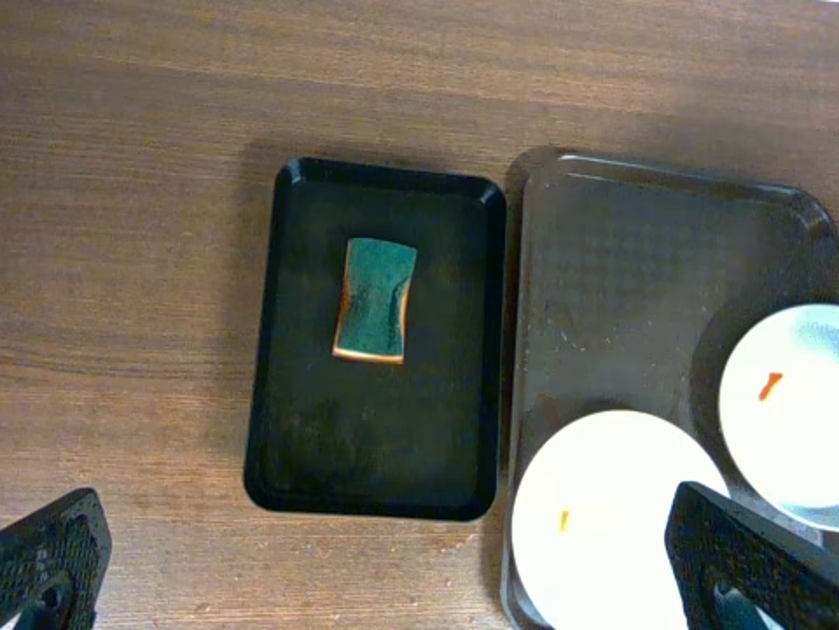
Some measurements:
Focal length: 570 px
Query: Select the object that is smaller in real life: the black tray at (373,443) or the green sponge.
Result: The green sponge.
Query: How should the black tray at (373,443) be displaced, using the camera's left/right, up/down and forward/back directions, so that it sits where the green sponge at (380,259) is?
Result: Right: 0.2 inches, up: 5.8 inches, back: 0.2 inches.
